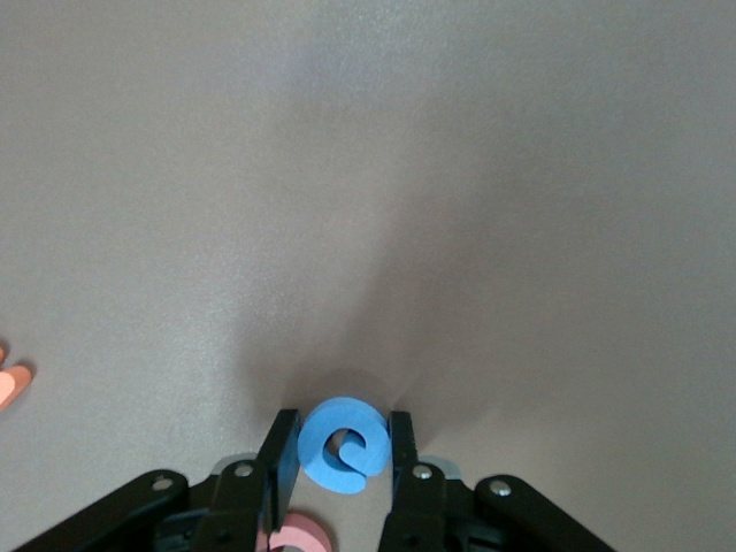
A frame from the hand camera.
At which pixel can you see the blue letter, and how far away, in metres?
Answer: (344, 445), 0.149 m
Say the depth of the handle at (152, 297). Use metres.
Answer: I can't spot any handle.
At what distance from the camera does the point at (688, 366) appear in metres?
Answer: 0.155 m
